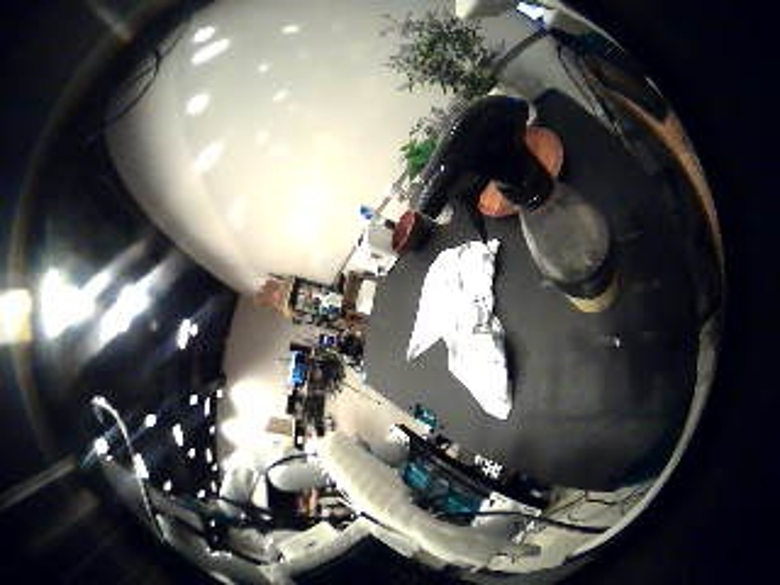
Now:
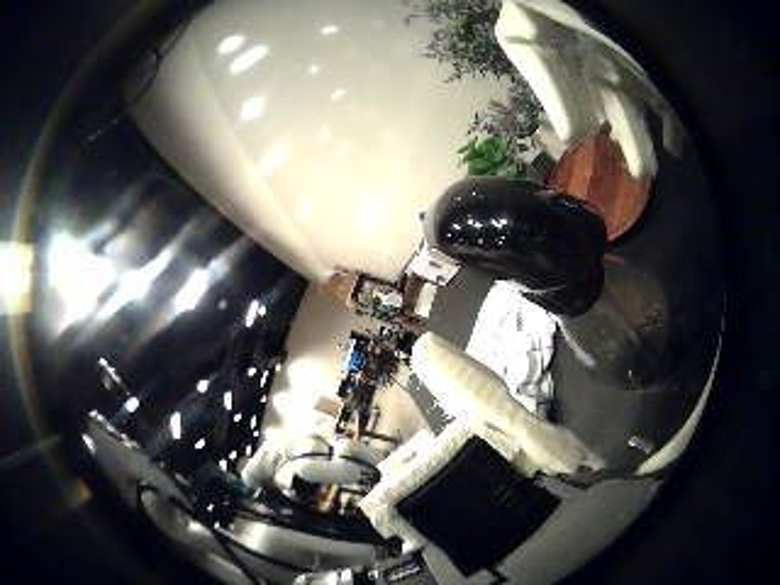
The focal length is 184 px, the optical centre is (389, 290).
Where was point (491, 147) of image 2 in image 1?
[429, 145]
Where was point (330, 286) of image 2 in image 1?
[264, 296]
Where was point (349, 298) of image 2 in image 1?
[286, 306]
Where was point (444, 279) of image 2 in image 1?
[385, 269]
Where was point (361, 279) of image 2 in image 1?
[298, 283]
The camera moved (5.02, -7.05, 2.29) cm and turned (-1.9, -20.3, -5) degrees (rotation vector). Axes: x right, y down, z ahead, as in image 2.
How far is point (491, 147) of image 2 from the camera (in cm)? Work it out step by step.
Match in image 1: (429, 145)
Lens distortion: too large to triangulate
Depth by eye ≈ 32.2 cm
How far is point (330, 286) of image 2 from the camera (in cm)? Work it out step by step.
Match in image 1: (264, 296)
Lens distortion: too large to triangulate
Depth by eye ≈ 262.2 cm
